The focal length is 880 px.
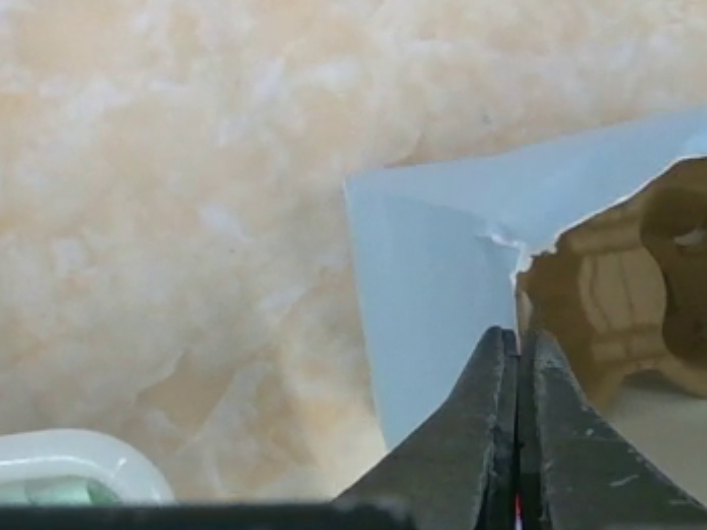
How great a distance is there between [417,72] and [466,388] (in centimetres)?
33.9

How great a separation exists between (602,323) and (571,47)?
0.623ft

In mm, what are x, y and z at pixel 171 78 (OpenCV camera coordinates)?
(-82, -88, 431)

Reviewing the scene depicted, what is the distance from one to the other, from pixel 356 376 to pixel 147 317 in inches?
3.77

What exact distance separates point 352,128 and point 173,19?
0.322 ft

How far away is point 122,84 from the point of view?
16.92 inches

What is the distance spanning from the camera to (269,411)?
0.409m

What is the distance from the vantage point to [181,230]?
0.420 m

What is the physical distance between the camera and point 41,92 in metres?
0.428

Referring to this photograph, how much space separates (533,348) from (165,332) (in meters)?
0.300

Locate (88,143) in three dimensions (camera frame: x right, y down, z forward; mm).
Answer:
(-117, -56, 425)

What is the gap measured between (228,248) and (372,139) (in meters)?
0.085

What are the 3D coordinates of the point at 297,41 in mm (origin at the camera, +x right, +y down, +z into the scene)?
(-25, -108, 435)

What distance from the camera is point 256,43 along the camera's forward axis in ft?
1.424

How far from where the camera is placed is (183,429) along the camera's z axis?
407mm

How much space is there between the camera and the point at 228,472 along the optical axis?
1.326ft

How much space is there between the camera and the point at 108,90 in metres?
0.429

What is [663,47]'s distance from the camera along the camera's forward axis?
0.439 m
